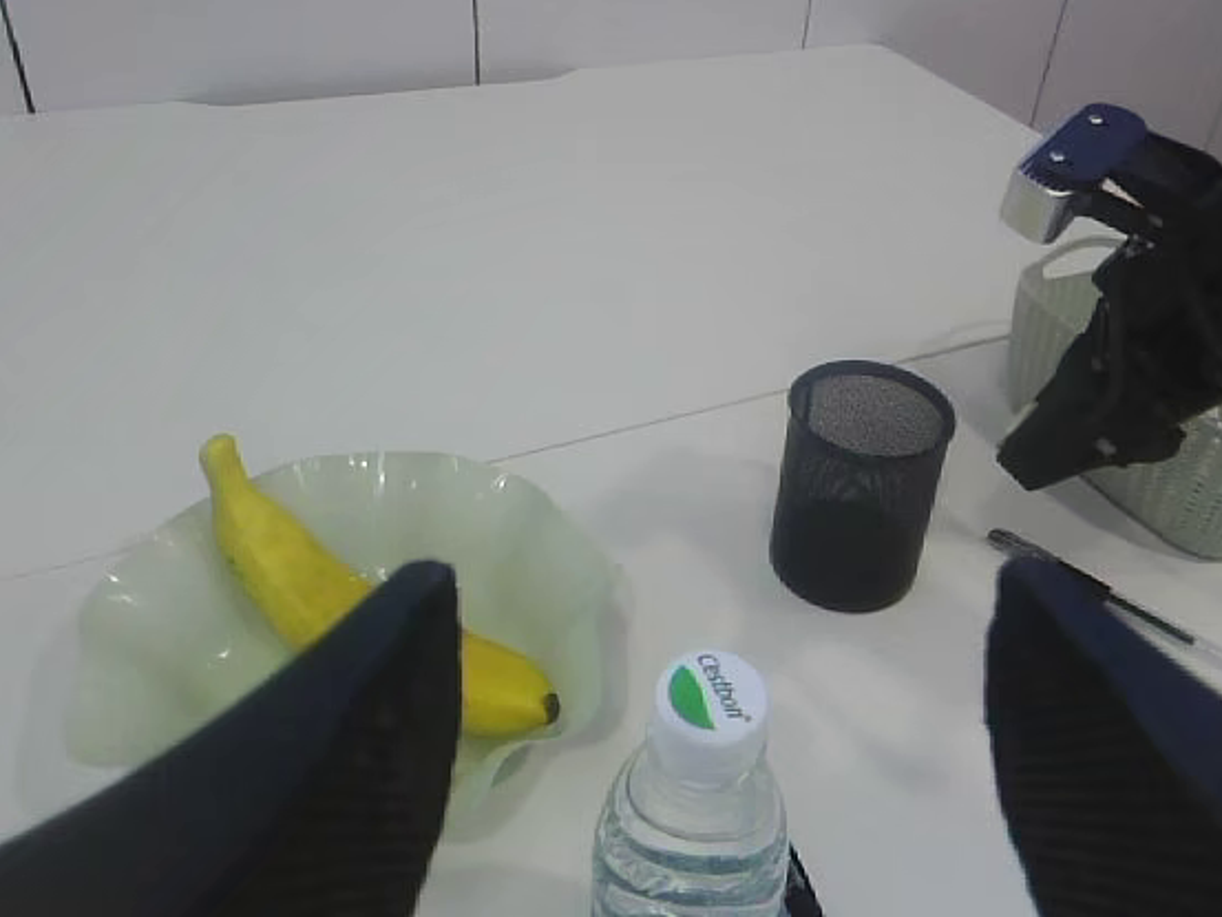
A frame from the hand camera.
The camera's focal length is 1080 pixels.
Ignore everything else; how wide is the bottle cap?
Options: 3.7 in | 2.1 in | 1.2 in | 6.6 in
1.2 in
Let me know the depth of the pen at (x=999, y=540).
Options: 24.1 in | 48.4 in
24.1 in
Find the depth of the bottle cap.
Options: 24.1 in | 50.3 in | 11.5 in | 105.2 in
11.5 in
